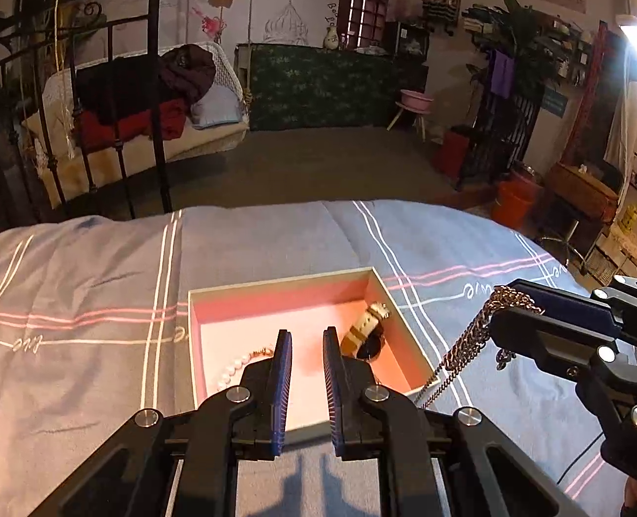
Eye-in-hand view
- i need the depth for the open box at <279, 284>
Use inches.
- Its depth is about 11.9 in.
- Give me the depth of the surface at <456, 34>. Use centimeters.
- 218.6 cm.
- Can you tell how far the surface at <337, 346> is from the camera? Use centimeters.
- About 10.8 cm.
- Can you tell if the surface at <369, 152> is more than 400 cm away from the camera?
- nope
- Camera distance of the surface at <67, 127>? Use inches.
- Maybe 22.7 in.
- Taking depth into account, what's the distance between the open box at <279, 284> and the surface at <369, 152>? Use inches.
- The distance is about 82.0 in.
